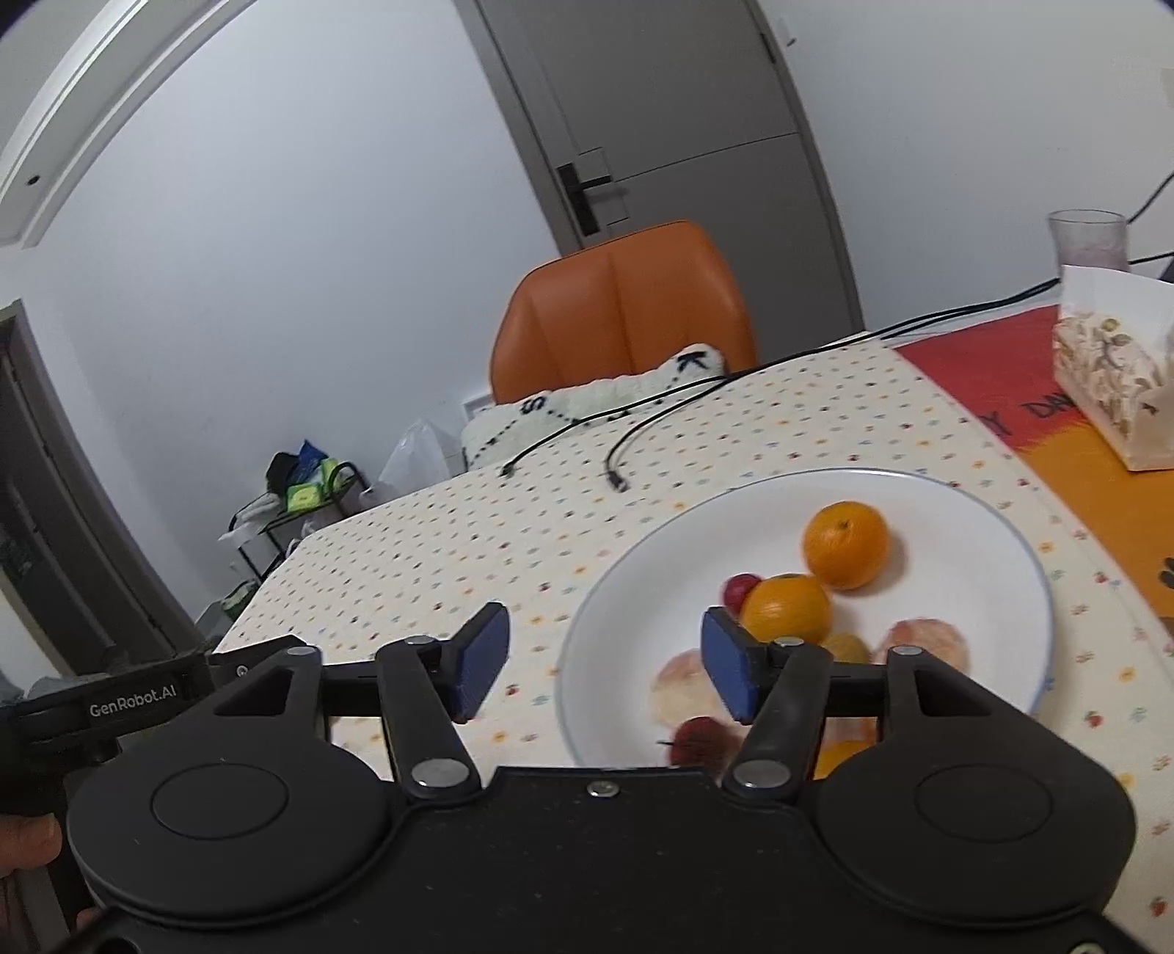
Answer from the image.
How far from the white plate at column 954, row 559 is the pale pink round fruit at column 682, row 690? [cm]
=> 13.4
